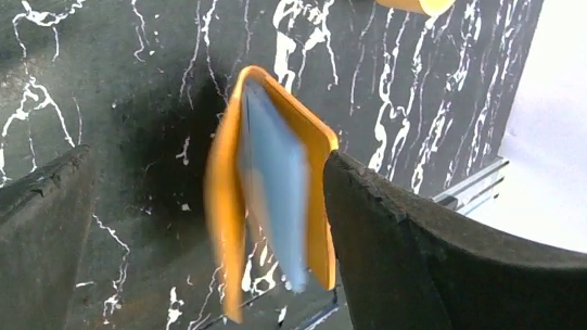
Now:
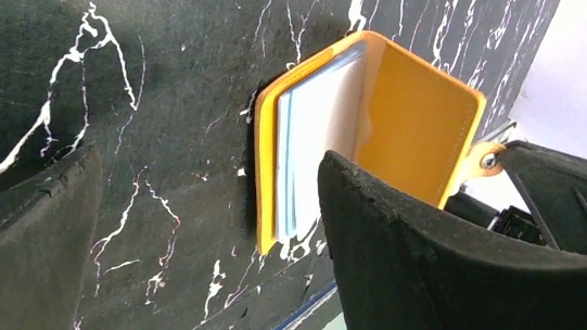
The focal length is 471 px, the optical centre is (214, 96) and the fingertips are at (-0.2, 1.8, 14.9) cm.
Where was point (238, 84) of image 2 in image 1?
[170, 132]
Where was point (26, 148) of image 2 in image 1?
out of view
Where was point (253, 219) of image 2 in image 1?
[207, 249]
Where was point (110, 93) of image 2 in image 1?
[52, 143]
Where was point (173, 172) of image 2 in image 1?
[117, 205]
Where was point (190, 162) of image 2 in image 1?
[133, 197]
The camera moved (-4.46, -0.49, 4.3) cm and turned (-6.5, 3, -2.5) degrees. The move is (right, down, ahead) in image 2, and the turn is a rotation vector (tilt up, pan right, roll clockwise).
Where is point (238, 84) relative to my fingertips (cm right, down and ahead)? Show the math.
In image 1: (170, 132)
Lens distortion: small
Without the rotation = (170, 132) rotated by (6.5, -3, 2.5) degrees = (145, 76)
Disparity in x = 145 - 238 = -93 px
Pixels from centre = 145 - 214 = -69 px
Depth = (focal length · move right - pixels from centre · move ahead) / disparity = (471 · (-4.46) - (-69) · 4.3) / (-93) = (-2100.66 - (-296.7)) / (-93) = -1803.96 / (-93) = 19.4 cm
Right of the camera = (x - centre x) · depth / focal length = (238 - 214) · 19.4 / 471 = 1.0 cm
Down from the camera = (y - centre y) · depth / focal length = (84 - 96) · 19.4 / 471 = -0.5 cm
From the fingertips = (right, down, depth) - fingertips = (1.0, -0.5, 19.4) - (-0.2, 1.8, 14.9) = (1.2, -2.3, 4.5) cm
Would the fingertips close on that exact spot? no
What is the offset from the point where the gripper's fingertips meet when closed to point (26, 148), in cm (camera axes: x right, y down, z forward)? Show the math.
In image 1: out of view, so can't triangulate
Estimated depth ≈ 13.5 cm
Right of the camera = (x - centre x) · depth / focal length = (26 - 214) · 13.5 / 471 = -5.4 cm
Down from the camera = (y - centre y) · depth / focal length = (148 - 96) · 13.5 / 471 = 1.5 cm
From the fingertips = (right, down, depth) - fingertips = (-5.4, 1.5, 13.5) - (-0.2, 1.8, 14.9) = (-5.2, -0.3, -1.4) cm
Would the fingertips close on that exact spot? no
